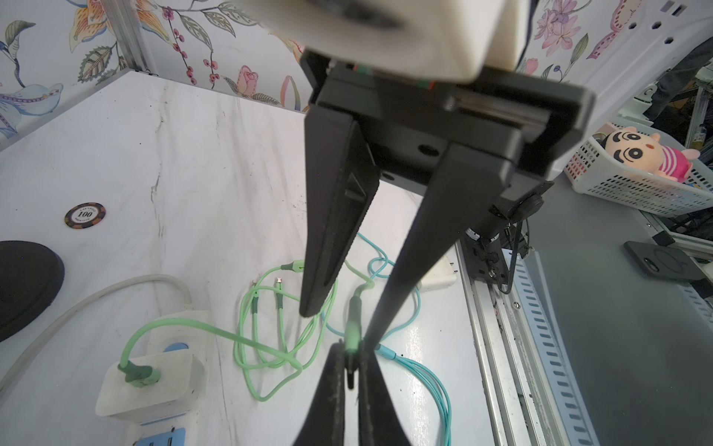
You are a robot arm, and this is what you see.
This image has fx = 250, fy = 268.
* **the point at [295, 409] vs the point at [643, 157] nearer camera:** the point at [295, 409]
* **farther object (the point at [648, 170] | the point at [81, 423]):** the point at [648, 170]
* **sensor-to-point at [365, 84] distance:** 8.6 cm
